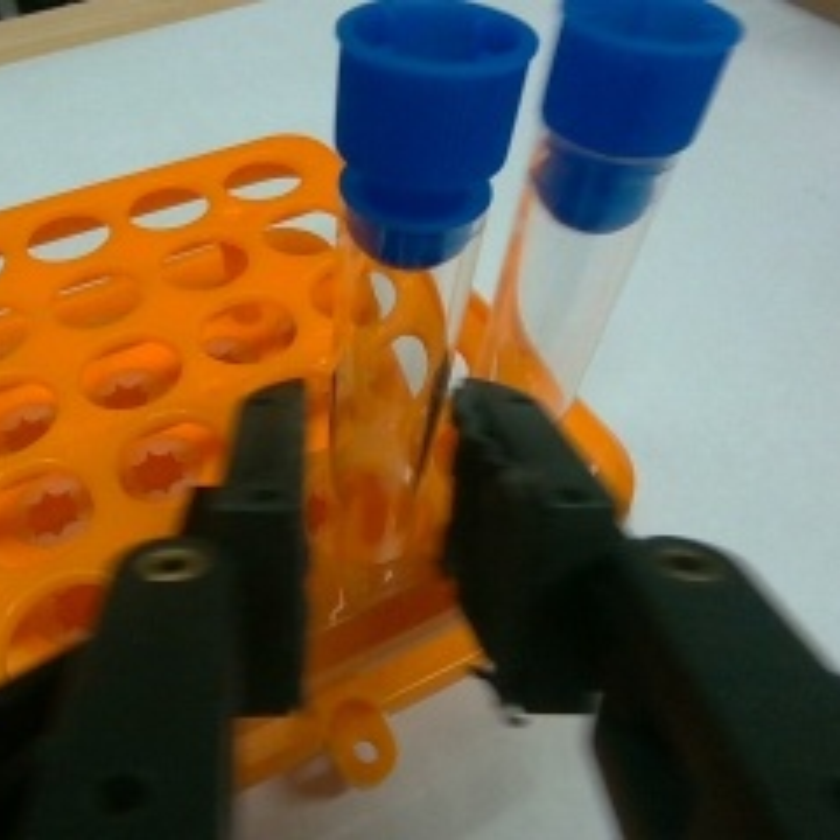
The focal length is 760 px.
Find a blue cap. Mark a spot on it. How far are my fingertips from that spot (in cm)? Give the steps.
Where the fingertips would meet: pixel (376, 472), depth ≈ 11.4 cm
Blue cap: pixel (421, 166), depth ≈ 5.3 cm
Ahead = object depth − fingertip depth = 5.3 − 11.4 = -6.1 cm
Right of the fingertips ≈ -0.2 cm
Down from the fingertips ≈ -2.5 cm
Distance = √(ahead² + right² + down²) = √((-6.1)² + (-0.2)² + (-2.5)²) = 6.6 cm
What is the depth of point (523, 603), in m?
0.07
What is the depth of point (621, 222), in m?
0.08
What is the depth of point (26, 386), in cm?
13.5
